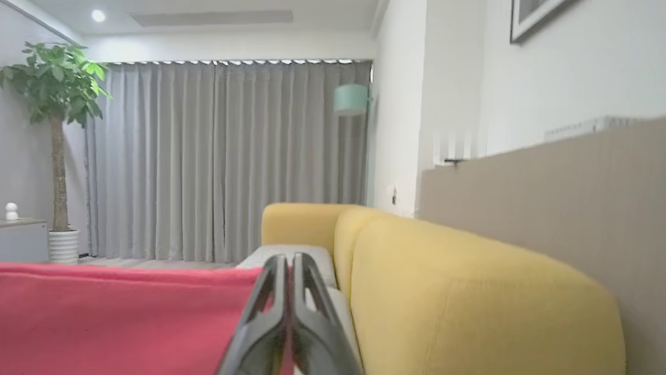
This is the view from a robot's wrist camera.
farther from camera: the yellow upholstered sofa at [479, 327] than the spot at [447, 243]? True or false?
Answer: False.
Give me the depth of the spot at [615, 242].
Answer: It's roughly 61.6cm from the lens.
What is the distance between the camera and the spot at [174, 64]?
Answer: About 368.4cm.
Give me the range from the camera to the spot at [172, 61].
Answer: About 364.5cm from the camera.
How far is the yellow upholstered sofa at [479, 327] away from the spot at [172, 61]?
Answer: Approximately 388.9cm.
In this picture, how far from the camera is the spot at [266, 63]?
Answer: The depth is 370.8cm.
